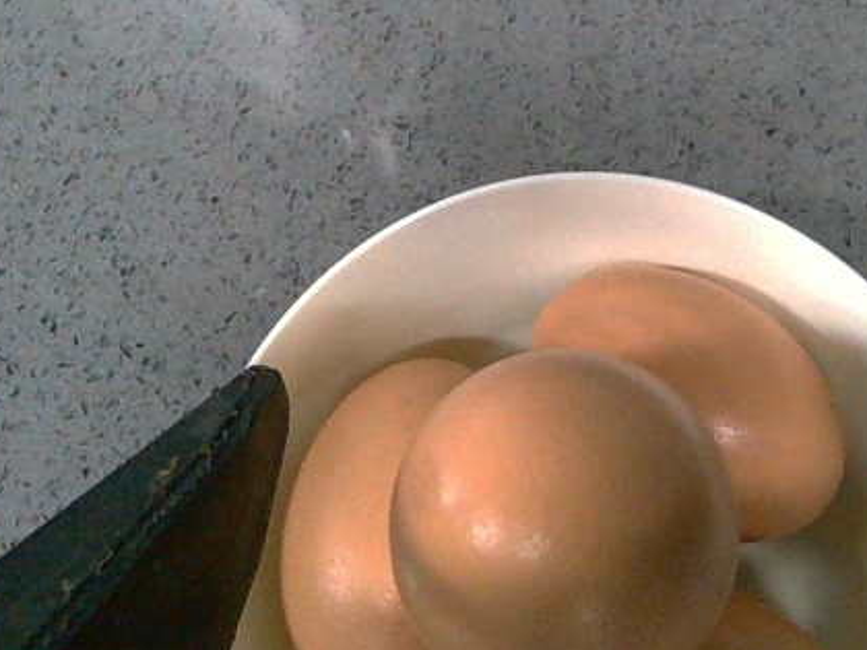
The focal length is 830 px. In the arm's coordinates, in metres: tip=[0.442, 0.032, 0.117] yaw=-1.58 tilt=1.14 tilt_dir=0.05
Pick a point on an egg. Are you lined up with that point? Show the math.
Egg: pixel (566, 525)
Where the gripper would land, going straight down: (598, 390)
Gap right in the picture ≈ -0.004 m
Gap up in the picture ≈ -0.019 m
Picture right, in the arm's axes = (cos(yaw), sin(yaw)) = (cos(-1.58), sin(-1.58)) = (-0.009, -1.000)
Picture up, in the arm's axes = (-sin(yaw), cos(yaw)) = (1.000, -0.009)
Move = gap right × picture right + gap up × picture up = -0.004 × (-0.009, -1.000) + (-0.019) × (1.000, -0.009) = (-0.019, 0.004) m
Target = tip + move = (0.442, 0.032) + (-0.019, 0.004) = (0.423, 0.036) m
Length of the move = √((-0.019)² + 0.004²) = 0.019 m
Lined up (within 0.02 m)? 0.019 < 0.02, so yes
